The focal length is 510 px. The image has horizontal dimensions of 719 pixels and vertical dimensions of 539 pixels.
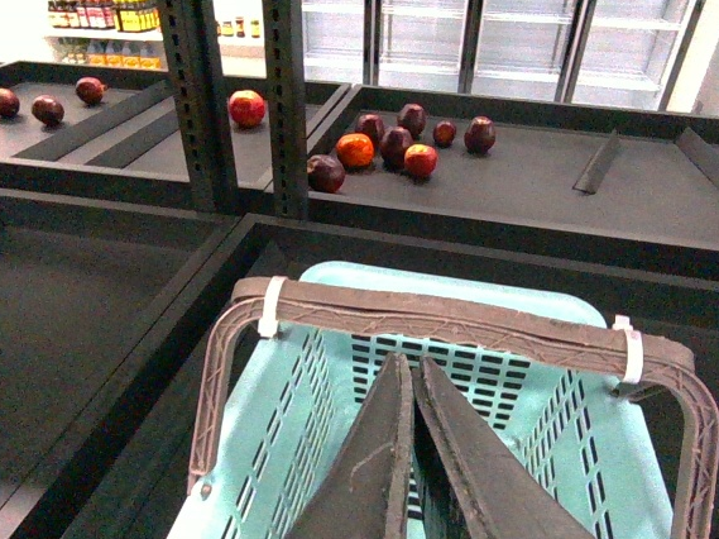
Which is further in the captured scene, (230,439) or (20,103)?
(20,103)

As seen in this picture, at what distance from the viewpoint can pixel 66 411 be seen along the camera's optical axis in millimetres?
509

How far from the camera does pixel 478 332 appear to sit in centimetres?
28.0

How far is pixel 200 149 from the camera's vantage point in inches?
31.53

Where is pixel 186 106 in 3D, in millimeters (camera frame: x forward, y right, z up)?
(765, -264, 248)

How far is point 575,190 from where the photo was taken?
111.2 cm

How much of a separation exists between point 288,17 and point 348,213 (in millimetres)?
340

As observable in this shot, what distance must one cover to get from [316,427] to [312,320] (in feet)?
0.81

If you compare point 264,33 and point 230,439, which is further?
point 264,33

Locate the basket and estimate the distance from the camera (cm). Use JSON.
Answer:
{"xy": [300, 420], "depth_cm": 45.9}

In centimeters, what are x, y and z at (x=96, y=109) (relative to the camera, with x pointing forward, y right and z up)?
(147.9, -77.8, 47.4)

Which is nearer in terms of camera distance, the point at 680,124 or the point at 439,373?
the point at 439,373

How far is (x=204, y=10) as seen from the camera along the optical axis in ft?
2.36

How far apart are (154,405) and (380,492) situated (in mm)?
587

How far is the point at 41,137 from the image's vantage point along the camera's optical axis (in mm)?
1286

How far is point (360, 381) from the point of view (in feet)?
1.85

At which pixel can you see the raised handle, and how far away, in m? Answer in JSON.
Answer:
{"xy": [464, 319], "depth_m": 0.281}

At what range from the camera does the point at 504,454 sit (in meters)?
0.07

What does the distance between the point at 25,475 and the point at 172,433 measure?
0.14 meters
